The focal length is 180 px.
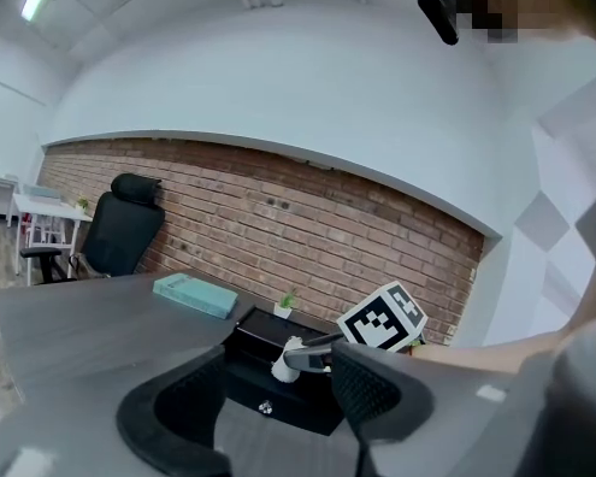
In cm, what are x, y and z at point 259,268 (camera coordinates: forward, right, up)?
(82.2, -17.9, -13.6)

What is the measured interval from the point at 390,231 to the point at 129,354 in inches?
38.17

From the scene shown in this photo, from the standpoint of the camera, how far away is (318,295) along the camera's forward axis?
0.795 m

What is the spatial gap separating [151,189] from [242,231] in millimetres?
564

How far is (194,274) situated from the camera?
2.554 feet

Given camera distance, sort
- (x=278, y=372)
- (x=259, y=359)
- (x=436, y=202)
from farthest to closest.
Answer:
(x=436, y=202)
(x=259, y=359)
(x=278, y=372)

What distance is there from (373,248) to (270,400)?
736 mm

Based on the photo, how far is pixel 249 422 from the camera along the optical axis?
18.7cm

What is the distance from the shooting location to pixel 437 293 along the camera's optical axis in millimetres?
761

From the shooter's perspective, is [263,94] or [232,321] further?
[263,94]

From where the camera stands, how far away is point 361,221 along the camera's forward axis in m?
0.817

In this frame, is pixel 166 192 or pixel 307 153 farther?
pixel 166 192

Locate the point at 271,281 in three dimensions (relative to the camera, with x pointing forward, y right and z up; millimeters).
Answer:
(813, -122, -197)

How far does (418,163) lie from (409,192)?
131 millimetres

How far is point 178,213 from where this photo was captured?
34.54 inches

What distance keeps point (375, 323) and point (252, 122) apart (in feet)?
2.932

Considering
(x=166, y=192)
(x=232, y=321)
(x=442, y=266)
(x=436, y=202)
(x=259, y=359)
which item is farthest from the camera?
(x=166, y=192)

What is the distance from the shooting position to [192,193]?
0.883m

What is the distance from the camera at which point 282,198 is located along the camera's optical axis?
849 millimetres

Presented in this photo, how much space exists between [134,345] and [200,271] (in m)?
0.637

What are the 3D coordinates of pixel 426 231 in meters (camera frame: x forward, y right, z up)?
(0.792, 0.623, 0.043)

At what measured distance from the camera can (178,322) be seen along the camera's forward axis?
37.2cm

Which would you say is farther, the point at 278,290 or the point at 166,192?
the point at 166,192
